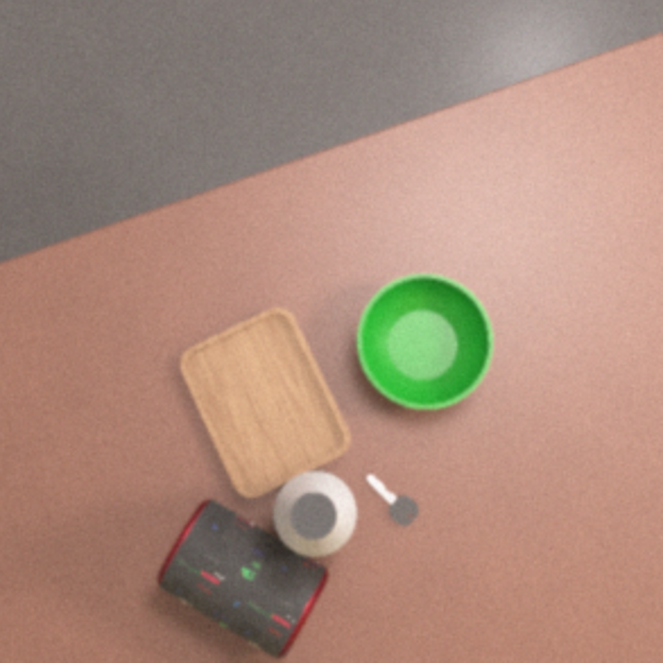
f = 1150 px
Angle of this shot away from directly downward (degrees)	7°
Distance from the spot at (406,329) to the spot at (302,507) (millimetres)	230 millimetres
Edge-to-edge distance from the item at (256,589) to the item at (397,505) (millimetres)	67 millimetres
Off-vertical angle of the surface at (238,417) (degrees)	90°
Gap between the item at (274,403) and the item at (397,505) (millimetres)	26 millimetres
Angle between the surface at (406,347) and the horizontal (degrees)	0°
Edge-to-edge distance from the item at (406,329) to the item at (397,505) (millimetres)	65 millimetres
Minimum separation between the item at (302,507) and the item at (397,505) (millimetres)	17 millimetres
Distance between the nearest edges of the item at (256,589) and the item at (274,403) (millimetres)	19 millimetres
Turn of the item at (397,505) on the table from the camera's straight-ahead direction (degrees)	46°
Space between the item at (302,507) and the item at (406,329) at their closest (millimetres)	73 millimetres
